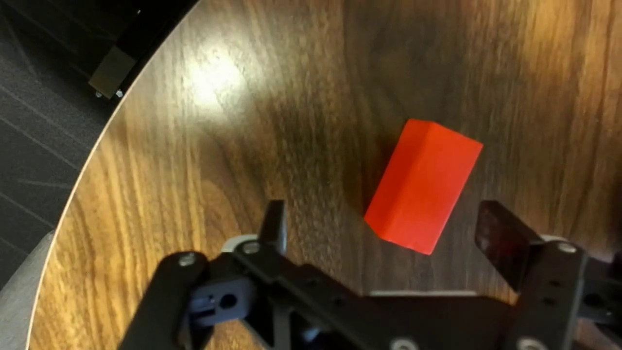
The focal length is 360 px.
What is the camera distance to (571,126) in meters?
0.205

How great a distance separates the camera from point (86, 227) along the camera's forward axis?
0.604ft

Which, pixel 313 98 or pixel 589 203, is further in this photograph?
pixel 589 203

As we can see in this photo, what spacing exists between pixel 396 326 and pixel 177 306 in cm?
5.3

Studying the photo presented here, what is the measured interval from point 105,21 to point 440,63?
3.878 feet

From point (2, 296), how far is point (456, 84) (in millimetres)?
1171

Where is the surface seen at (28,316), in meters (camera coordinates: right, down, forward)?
(-0.699, 0.343, 0.875)

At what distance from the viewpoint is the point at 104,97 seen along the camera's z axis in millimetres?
1107

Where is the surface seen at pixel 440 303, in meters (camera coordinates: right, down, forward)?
(0.033, 0.033, 0.093)

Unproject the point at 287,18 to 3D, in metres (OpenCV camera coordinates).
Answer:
(-0.013, -0.078, 0.176)

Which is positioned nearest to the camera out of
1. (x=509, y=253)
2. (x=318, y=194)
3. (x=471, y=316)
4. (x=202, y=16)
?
(x=471, y=316)

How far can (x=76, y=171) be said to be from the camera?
3.758 feet

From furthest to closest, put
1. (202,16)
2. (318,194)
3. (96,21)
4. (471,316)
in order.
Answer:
(96,21) → (318,194) → (202,16) → (471,316)

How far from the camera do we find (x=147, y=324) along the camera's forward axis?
83 millimetres

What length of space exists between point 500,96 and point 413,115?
0.165ft

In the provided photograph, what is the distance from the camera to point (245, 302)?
0.380ft

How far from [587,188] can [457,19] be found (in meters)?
0.129

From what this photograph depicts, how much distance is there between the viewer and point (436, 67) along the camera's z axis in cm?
19.0

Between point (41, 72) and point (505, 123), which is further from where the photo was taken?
point (41, 72)

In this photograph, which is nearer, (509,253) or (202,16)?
(509,253)

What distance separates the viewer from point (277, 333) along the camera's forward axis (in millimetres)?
98

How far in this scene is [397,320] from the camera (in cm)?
7.6

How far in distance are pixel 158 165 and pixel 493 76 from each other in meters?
0.184
